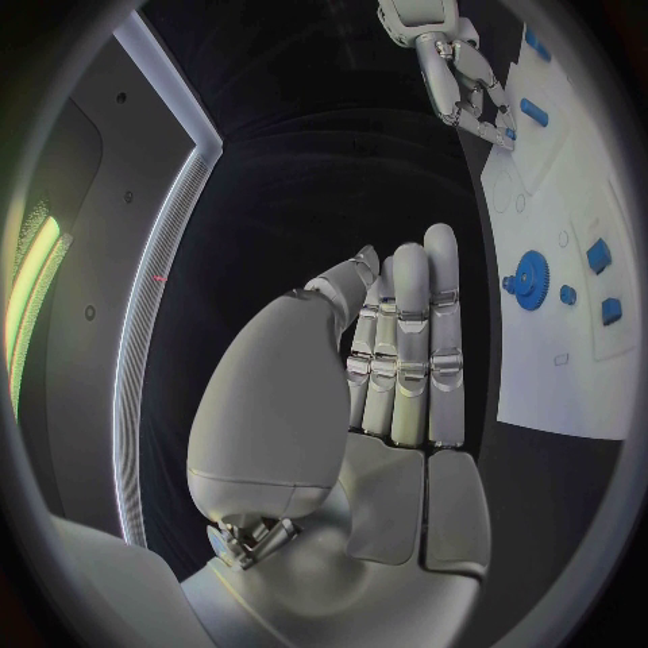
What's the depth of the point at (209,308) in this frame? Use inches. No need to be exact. 34 in.
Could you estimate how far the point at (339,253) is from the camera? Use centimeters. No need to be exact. 65 cm.
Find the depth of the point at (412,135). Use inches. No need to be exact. 24 in.
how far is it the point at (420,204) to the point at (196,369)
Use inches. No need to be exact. 47 in.
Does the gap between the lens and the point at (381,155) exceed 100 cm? No.
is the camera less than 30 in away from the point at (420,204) Yes.
